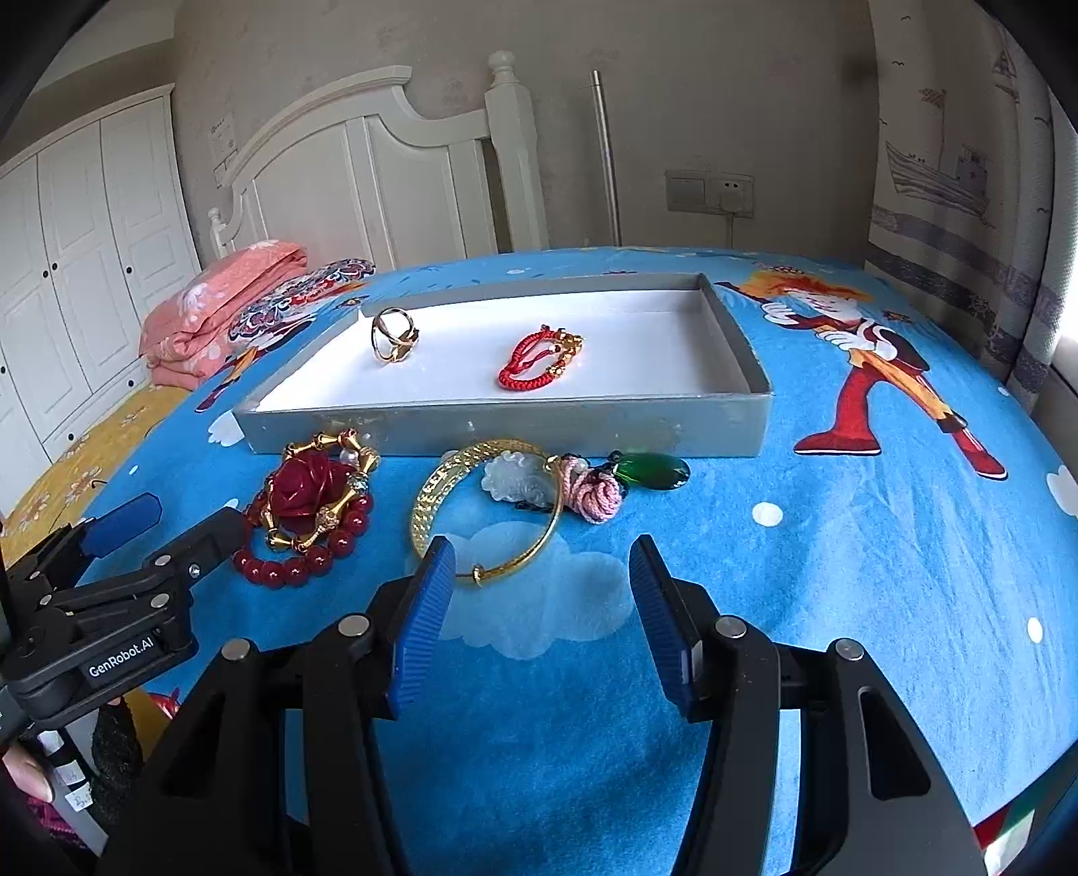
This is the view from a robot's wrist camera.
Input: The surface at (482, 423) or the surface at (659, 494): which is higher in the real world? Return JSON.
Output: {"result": "surface at (482, 423)"}
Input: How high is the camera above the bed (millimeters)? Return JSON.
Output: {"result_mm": 120}
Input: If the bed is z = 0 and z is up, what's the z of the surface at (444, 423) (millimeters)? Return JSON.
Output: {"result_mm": 21}
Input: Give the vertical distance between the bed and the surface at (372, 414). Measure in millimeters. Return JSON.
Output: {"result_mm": 28}
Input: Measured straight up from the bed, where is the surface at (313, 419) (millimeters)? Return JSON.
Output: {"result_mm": 26}
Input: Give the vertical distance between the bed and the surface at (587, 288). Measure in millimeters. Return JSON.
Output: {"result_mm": 23}
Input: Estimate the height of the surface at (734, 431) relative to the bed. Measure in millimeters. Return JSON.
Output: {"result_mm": 15}
